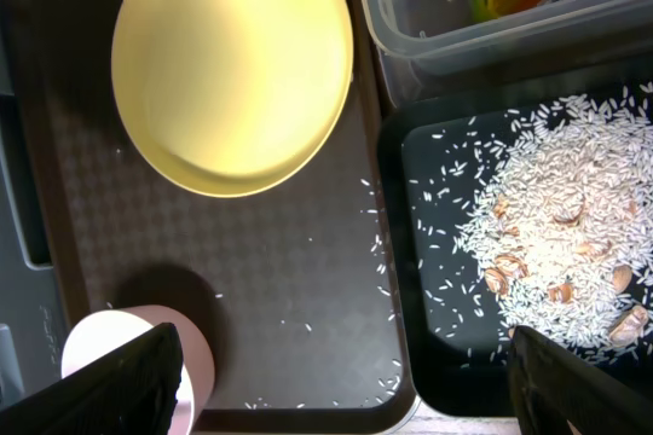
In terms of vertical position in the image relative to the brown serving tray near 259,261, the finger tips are further down.
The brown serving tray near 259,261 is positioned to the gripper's left.
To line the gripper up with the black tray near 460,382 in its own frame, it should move 8.0 cm to the right and 13.9 cm down.
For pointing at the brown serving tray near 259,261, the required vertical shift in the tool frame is down.
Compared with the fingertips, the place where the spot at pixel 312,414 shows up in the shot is lower.
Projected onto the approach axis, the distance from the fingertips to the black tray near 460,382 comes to 12.1 cm.
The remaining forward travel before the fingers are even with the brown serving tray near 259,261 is 18.4 cm.
